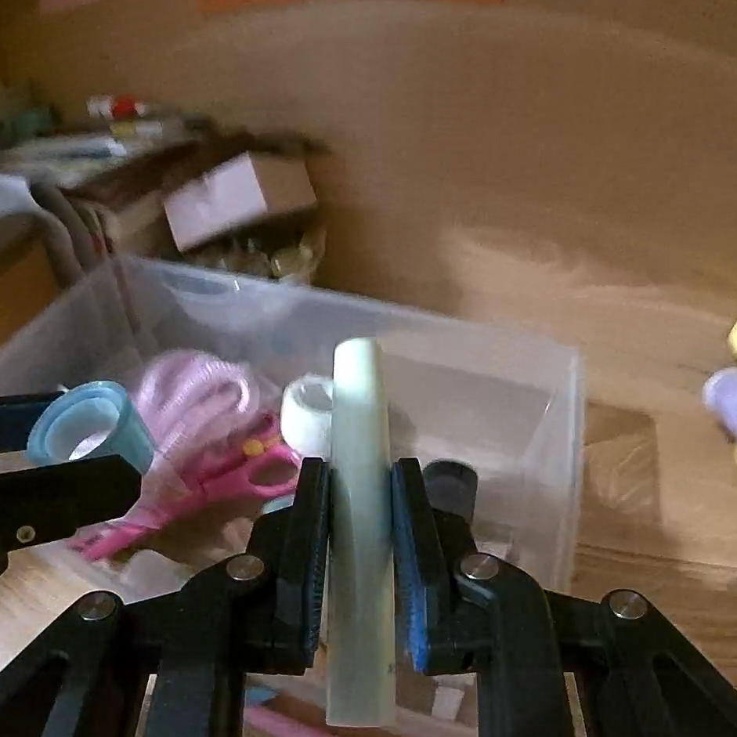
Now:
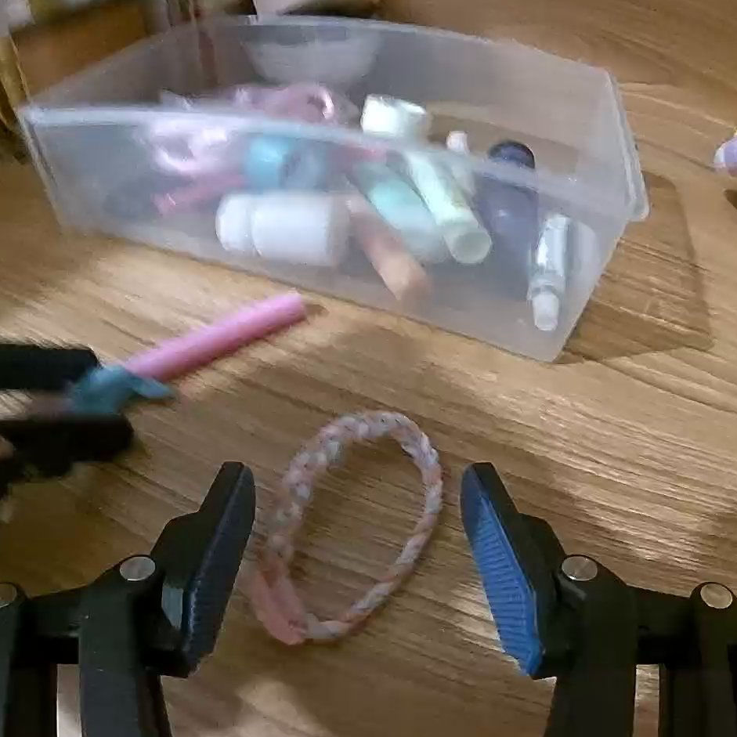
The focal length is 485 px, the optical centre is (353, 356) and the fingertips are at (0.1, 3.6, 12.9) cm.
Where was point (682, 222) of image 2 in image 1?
[654, 488]
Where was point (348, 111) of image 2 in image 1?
[269, 394]
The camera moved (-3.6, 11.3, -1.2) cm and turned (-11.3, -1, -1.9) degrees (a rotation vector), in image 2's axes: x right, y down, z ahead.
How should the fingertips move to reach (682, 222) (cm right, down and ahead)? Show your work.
Match in image 1: (654, 488)
Lens distortion: too large to triangulate
Depth by eye ~ 24.1 cm
Right of the camera ~ 20.4 cm
Down from the camera ~ -8.3 cm
Offset = (right, down, depth) - fingertips = (20.4, -8.3, 24.1) - (0.1, 3.6, 12.9) = (20.3, -11.9, 11.2) cm
Between the fingers? no
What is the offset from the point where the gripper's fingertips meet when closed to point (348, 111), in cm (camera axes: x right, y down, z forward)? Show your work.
Match in image 1: (269, 394)
Lens distortion: too large to triangulate
Depth by eye ~ 26.0 cm
Right of the camera ~ -0.3 cm
Down from the camera ~ -14.4 cm
Offset = (right, down, depth) - fingertips = (-0.3, -14.4, 26.0) - (0.1, 3.6, 12.9) = (-0.4, -18.0, 13.1) cm
Between the fingers? no
